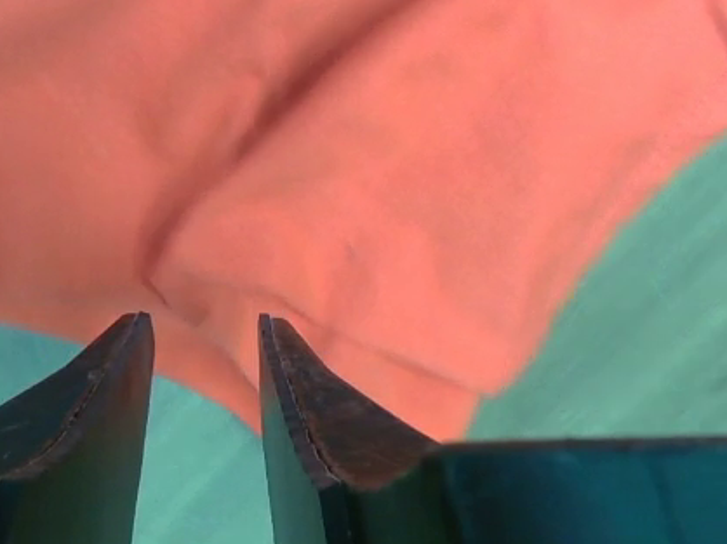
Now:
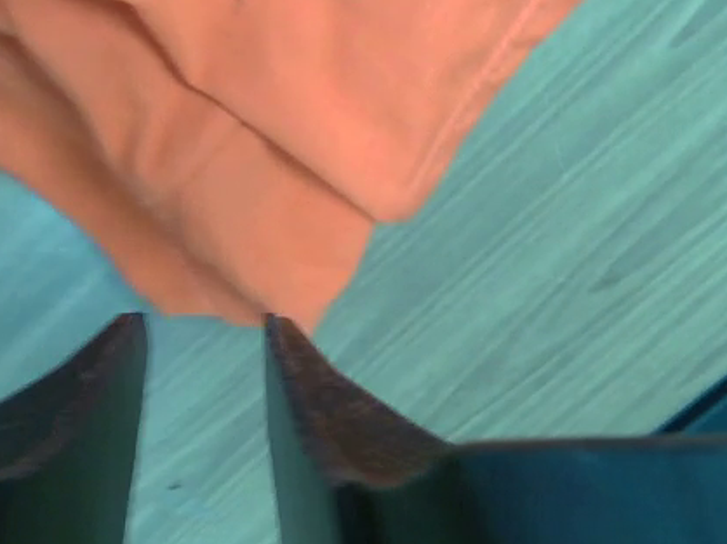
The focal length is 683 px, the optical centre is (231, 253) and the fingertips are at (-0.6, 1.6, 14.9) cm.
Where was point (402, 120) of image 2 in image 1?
[495, 319]
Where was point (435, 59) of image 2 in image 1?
[523, 273]
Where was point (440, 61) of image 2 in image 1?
[528, 272]
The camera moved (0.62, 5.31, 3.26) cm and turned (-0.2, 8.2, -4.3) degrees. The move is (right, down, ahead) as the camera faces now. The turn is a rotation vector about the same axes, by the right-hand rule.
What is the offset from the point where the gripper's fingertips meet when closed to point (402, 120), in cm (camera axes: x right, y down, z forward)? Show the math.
Match in image 1: (495, 319)
Lens distortion: small
Corrected for the turn = (495, 319) rotated by (0.2, -8.2, 4.3) degrees = (383, 329)
Shift in y = 329 - 120 = 209 px
Pixels from centre = 329 - 253 = 76 px
Depth = (focal length × move down - pixels from centre × move ahead) / shift = (683 × 5.31 - 76 × 3.26) / 209 = (3626.73 - 247.76) / 209 = 3378.97 / 209 = 16.2 cm
Right of the camera = (x - centre x) × depth / focal length = (402 - 231) × 16.2 / 683 = 4.1 cm
Down from the camera = (y - centre y) × depth / focal length = (120 - 253) × 16.2 / 683 = -3.2 cm
Offset = (right, down, depth) - fingertips = (4.1, -3.2, 16.2) - (-0.6, 1.6, 14.9) = (4.7, -4.8, 1.3) cm
Between the fingers? no
